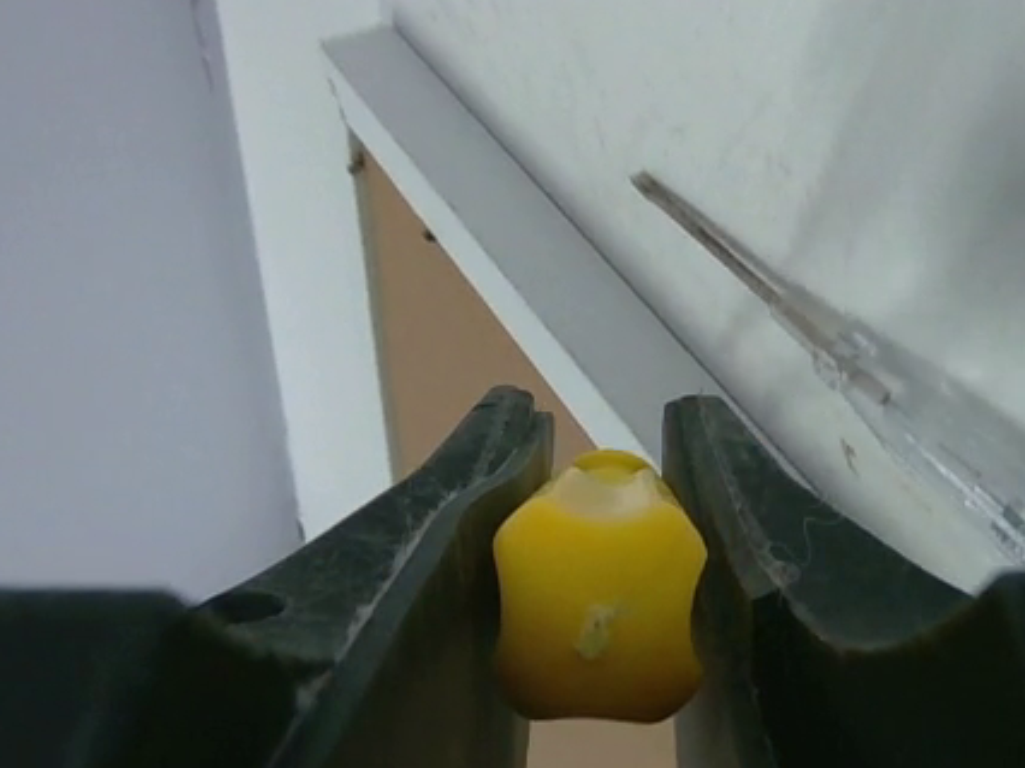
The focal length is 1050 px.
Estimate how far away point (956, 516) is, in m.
0.182
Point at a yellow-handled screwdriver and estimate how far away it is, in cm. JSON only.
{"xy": [595, 588], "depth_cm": 9.6}
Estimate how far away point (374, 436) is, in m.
0.579
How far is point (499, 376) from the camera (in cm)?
31.5
